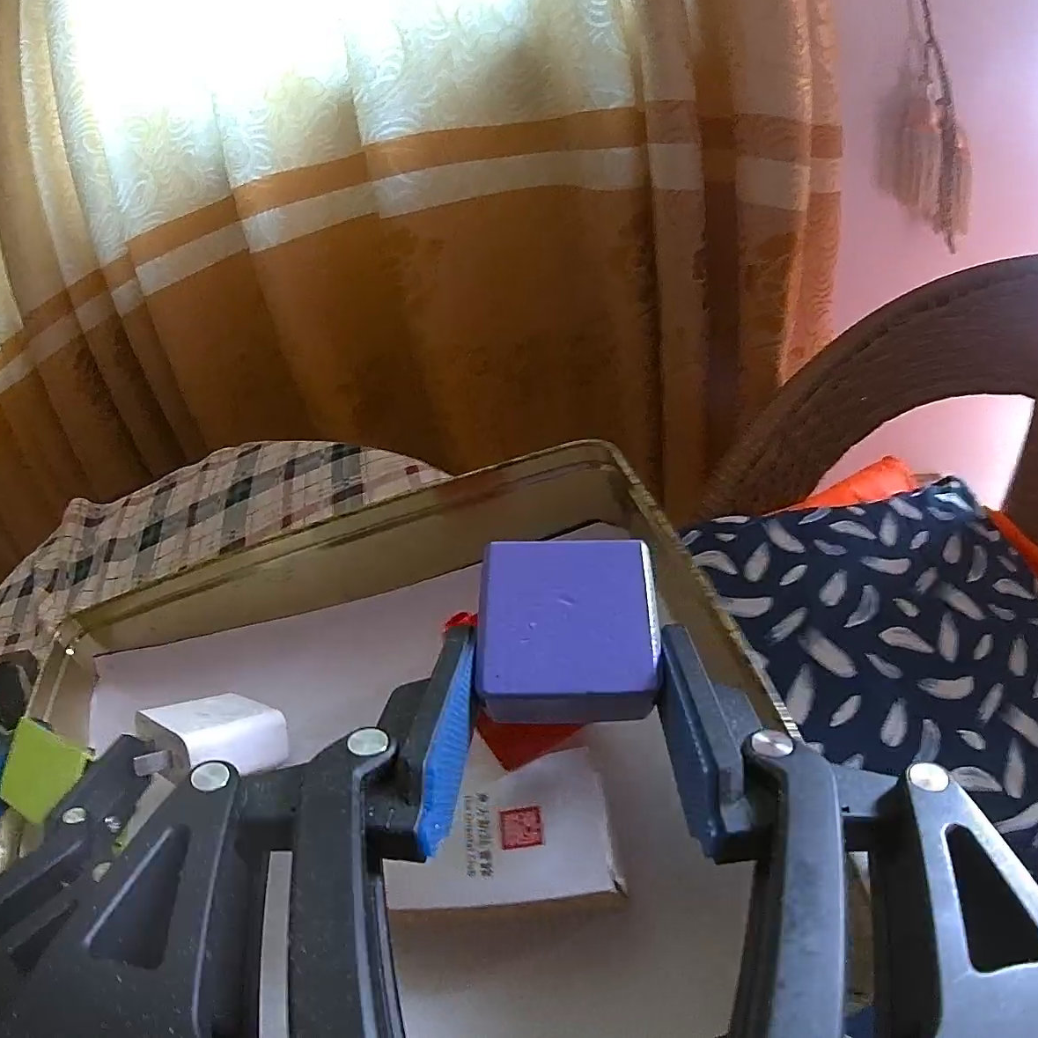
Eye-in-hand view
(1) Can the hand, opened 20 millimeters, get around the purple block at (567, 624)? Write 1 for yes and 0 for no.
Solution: 0
